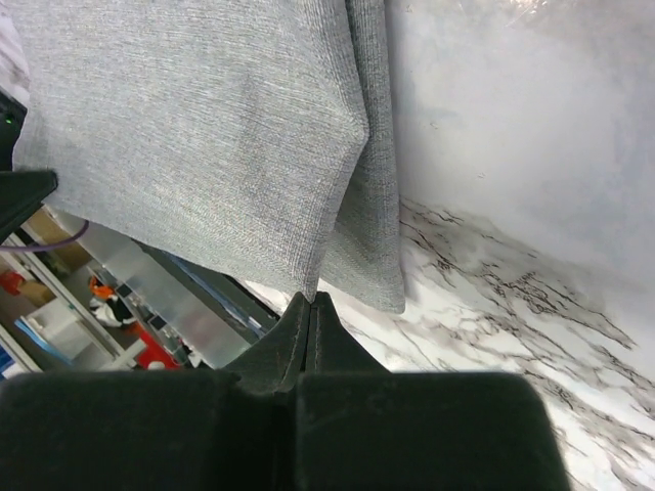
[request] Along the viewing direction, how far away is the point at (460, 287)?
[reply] 16.6 centimetres
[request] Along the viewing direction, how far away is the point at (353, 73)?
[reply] 11.9 centimetres
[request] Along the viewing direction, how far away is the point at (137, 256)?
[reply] 58.6 centimetres
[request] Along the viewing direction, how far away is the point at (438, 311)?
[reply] 18.7 centimetres
